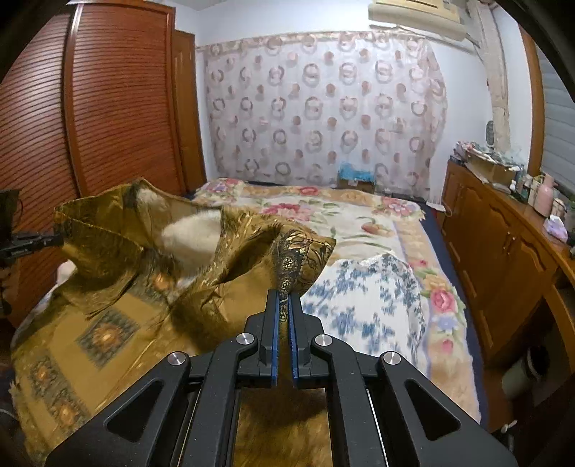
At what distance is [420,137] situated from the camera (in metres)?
1.449

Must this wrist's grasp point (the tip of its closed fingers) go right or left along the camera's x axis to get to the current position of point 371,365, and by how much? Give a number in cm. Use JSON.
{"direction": "right", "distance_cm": 3.1}

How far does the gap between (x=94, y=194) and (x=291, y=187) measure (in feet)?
3.775

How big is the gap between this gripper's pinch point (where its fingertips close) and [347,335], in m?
0.151

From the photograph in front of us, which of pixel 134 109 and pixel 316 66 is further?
pixel 316 66

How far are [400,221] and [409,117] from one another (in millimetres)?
1087

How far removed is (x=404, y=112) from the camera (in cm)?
140.9

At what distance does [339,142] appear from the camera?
5.740ft

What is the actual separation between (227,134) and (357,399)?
7.562ft

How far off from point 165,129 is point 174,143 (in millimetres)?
117

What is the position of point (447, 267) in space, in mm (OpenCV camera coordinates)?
(661, 115, 698)

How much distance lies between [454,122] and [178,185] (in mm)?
2267

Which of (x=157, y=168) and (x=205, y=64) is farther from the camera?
(x=205, y=64)

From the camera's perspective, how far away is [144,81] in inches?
31.54

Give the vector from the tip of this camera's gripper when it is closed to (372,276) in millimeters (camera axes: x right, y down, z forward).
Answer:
(137, 22, 184)

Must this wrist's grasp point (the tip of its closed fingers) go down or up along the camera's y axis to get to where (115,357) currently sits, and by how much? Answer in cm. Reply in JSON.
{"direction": "down", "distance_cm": 11.3}

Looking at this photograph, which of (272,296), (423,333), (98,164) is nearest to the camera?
(272,296)

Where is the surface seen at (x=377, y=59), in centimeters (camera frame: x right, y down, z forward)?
(78.9, -147.1, 124.5)

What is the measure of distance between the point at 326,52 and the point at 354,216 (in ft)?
4.861

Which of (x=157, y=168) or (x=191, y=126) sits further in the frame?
(x=191, y=126)

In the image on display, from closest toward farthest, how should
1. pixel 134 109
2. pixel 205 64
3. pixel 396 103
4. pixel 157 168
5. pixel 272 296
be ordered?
pixel 272 296
pixel 134 109
pixel 157 168
pixel 396 103
pixel 205 64

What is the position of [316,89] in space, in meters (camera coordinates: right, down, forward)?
(0.295, -1.266, 1.565)

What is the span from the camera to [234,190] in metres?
1.356

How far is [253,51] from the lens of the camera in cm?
148.4

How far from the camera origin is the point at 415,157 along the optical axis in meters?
1.550

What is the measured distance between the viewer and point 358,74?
1.380 metres

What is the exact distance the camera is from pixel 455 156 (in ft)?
4.443
